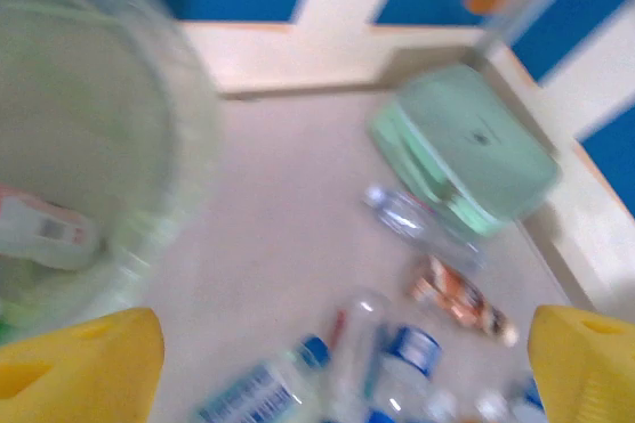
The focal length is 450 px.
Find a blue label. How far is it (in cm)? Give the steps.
Location: (414, 346)
Endpoints: (395, 336), (436, 361)
Size in the image = sqrt((436 - 395)**2 + (361 - 336)**2) = 48 px
Real size ~ 5.2 cm
Depth = focal length * real size / size in the image = 450 * 5.2 / 48 = 48.8 cm
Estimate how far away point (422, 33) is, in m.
0.736
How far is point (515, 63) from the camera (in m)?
0.794
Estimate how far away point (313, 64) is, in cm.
68.7
